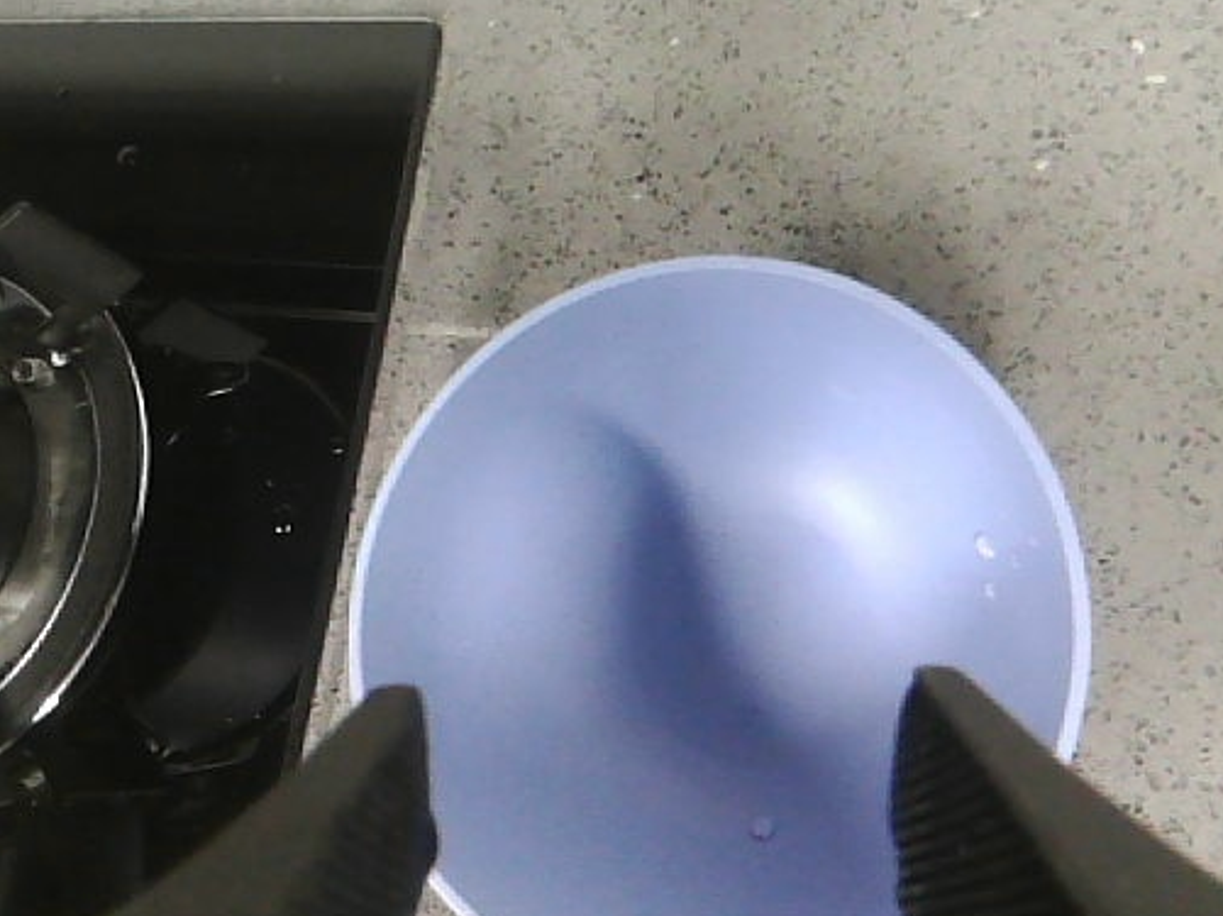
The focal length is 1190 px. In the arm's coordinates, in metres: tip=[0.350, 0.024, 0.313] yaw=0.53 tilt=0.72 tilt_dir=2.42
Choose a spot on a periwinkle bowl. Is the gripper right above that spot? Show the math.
Periwinkle bowl: at (723, 614)
Where the gripper would land: (866, 793)
Error right in the image: about -0.034 m
Error up in the image: about 0.044 m
Image right, in the arm's axes = (cos(yaw), sin(yaw)) = (cos(0.53), sin(0.53)) = (0.863, 0.506)
Image up, in the arm's axes = (-sin(yaw), cos(yaw)) = (-0.506, 0.863)
Move = error right * image right + error up * image up = -0.034 * (0.863, 0.506) + 0.044 * (-0.506, 0.863) = (-0.052, 0.021) m
New position = tip + move = (0.350, 0.024) + (-0.052, 0.021) = (0.298, 0.045) m
Length of the move = sqrt((-0.052)^2 + 0.021^2) = 0.056 m
Lined up (within 0.02 m)? 0.056 >= 0.02, so no
